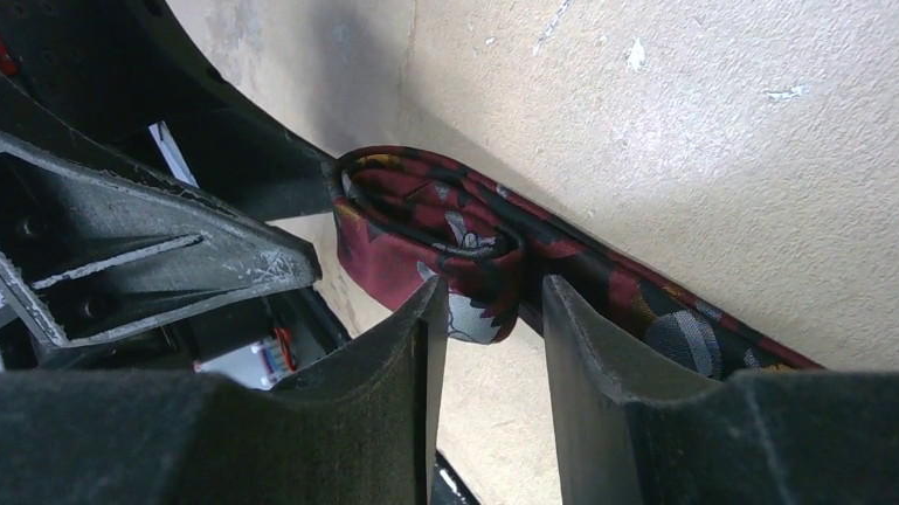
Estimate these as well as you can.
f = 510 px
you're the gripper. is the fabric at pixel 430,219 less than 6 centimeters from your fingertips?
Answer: Yep.
